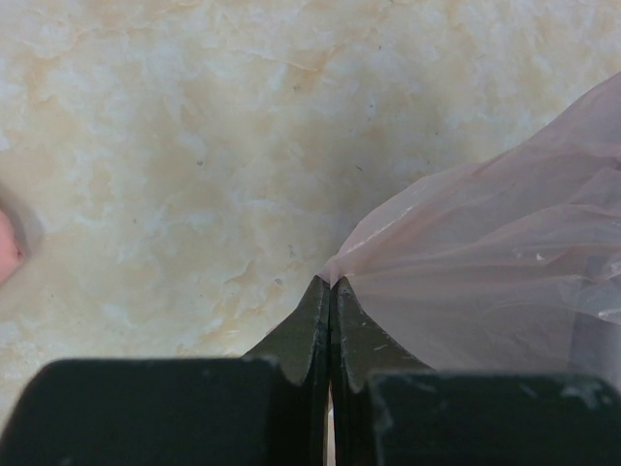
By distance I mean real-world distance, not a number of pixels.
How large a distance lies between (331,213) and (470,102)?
0.17 metres

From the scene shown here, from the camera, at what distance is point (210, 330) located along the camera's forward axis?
0.32m

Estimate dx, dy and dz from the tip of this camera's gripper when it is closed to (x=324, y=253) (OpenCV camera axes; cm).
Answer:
(0.5, -0.2, 19.5)

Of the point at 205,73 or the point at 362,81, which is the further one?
the point at 362,81

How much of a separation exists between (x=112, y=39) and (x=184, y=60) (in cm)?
5.2

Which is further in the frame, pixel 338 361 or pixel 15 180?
pixel 15 180

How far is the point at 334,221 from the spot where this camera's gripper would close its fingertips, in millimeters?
201

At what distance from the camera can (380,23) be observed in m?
0.37

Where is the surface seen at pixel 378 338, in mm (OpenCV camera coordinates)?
(15, 23, 90)

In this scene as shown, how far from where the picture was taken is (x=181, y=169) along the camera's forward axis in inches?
12.62

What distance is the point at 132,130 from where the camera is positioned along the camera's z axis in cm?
31.4

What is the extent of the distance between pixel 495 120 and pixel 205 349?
0.33 metres

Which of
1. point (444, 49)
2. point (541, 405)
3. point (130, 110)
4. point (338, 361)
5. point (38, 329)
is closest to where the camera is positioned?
point (541, 405)

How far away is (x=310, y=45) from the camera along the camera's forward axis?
35.1cm

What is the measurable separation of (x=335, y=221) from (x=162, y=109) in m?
0.16

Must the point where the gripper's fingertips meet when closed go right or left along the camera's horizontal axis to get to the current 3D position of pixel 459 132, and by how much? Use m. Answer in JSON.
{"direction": "right", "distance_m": 0.131}

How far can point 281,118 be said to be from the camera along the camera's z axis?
342 millimetres

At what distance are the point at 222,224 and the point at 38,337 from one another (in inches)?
5.70

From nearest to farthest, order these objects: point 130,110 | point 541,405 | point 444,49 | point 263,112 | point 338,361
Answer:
point 541,405, point 338,361, point 130,110, point 263,112, point 444,49

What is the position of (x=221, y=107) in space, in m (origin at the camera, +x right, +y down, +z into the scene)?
(-0.069, -0.098, 0.331)

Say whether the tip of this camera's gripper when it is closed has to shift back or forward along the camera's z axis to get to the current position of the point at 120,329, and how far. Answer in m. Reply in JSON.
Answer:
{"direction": "forward", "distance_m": 0.155}

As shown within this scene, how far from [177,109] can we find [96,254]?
122 mm

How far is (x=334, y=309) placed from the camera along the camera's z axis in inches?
4.38

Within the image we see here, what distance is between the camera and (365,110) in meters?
0.36

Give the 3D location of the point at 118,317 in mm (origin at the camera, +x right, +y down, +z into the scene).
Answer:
(-136, 61, 304)

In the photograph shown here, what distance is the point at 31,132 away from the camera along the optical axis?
0.30 metres

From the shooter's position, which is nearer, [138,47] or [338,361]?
[338,361]
